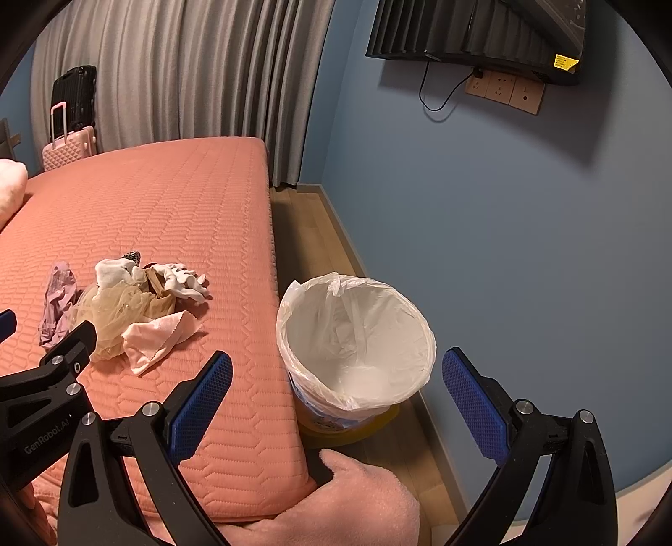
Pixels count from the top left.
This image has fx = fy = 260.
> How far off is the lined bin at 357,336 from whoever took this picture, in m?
Approx. 0.503 m.
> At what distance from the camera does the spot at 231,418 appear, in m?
Approx. 0.249 m.
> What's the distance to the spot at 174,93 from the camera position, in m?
Approx. 1.031 m.
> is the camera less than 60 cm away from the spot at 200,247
Yes.
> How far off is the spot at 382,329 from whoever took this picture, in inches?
Approx. 18.7 in.
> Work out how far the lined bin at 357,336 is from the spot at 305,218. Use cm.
Approx. 113.3 cm.
